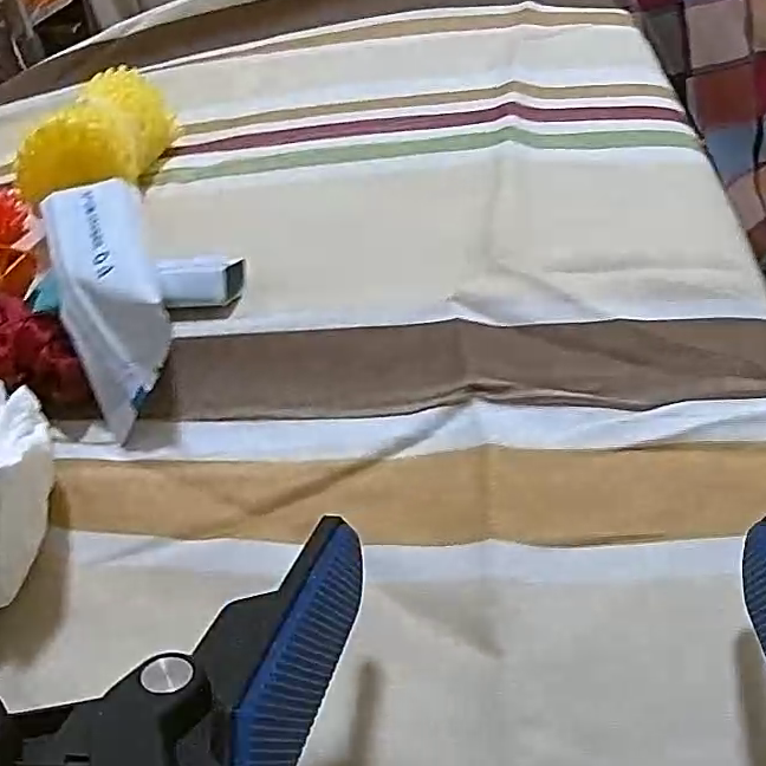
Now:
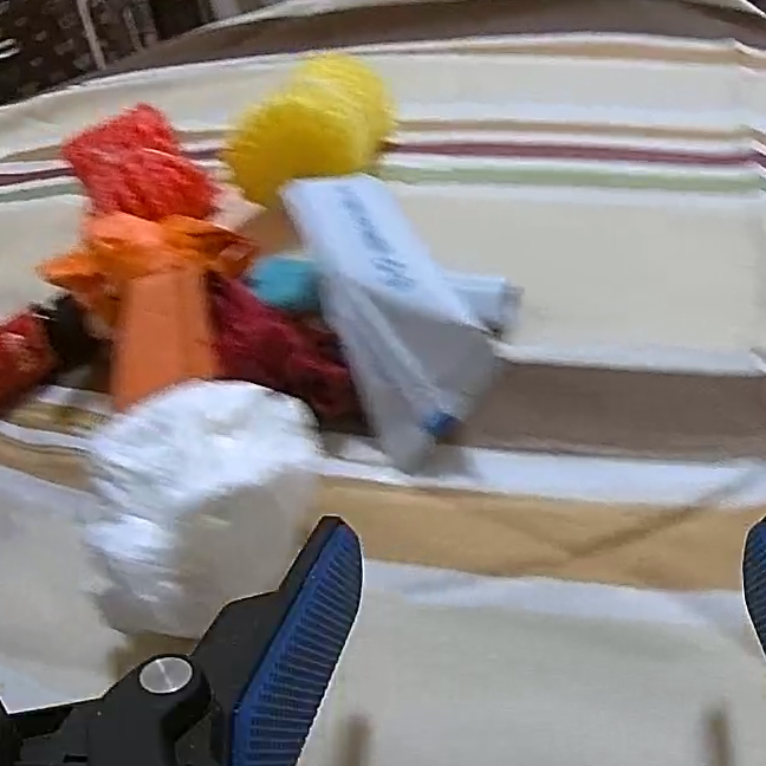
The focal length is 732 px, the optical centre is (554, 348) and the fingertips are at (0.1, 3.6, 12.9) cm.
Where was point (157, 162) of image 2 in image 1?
out of view
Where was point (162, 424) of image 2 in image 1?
out of view
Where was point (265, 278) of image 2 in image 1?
[40, 287]
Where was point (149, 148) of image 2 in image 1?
out of view
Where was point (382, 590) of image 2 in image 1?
[92, 558]
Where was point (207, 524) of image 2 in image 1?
out of view
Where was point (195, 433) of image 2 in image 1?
out of view
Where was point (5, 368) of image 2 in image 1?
out of view
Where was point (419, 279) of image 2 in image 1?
[119, 265]
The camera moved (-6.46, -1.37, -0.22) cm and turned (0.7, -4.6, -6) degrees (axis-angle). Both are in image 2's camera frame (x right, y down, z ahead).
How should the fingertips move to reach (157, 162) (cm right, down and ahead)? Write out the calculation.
In image 1: out of view, so can't triangulate
Depth ≈ 22.8 cm
Right of the camera ≈ -14.2 cm
Down from the camera ≈ -6.7 cm
From the fingertips = (right, down, depth) - fingertips = (-14.2, -6.7, 22.8) - (0.1, 3.6, 12.9) = (-14.3, -10.3, 9.9) cm
Between the fingers? no
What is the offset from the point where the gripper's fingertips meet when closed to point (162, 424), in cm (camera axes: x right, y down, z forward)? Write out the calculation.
In image 1: out of view, so can't triangulate
Depth ≈ 13.9 cm
Right of the camera ≈ -8.3 cm
Down from the camera ≈ 1.6 cm
From the fingertips = (right, down, depth) - fingertips = (-8.3, 1.6, 13.9) - (0.1, 3.6, 12.9) = (-8.4, -2.0, 1.0) cm
Between the fingers? no
